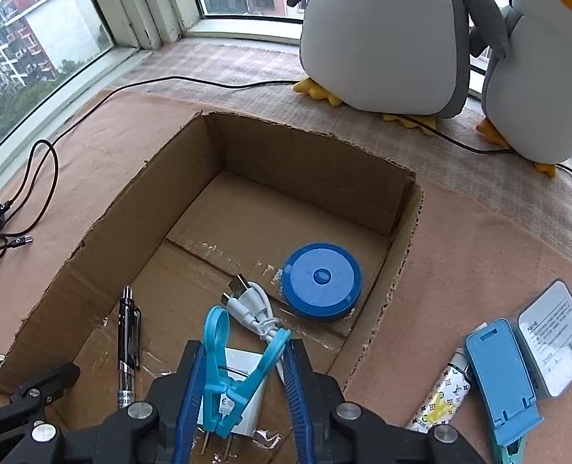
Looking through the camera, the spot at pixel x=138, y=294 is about 8.6 in away.
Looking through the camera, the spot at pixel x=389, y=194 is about 8.0 in away.
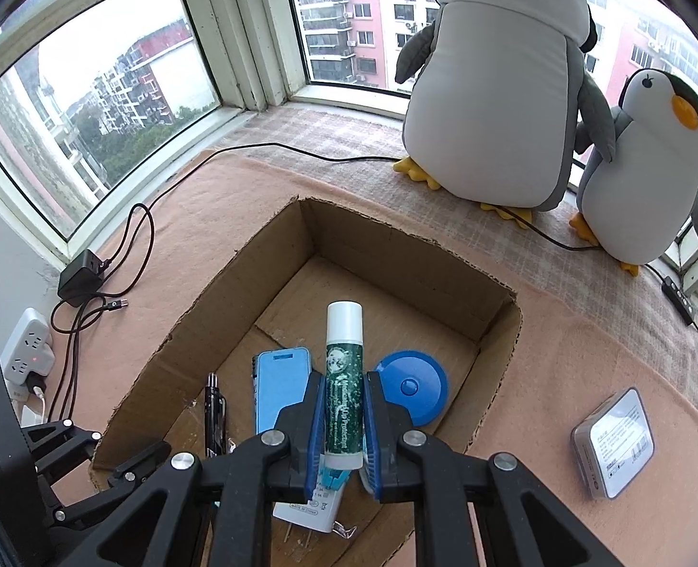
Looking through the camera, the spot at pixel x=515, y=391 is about 7.0 in away.
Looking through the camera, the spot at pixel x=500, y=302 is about 6.2 in away.
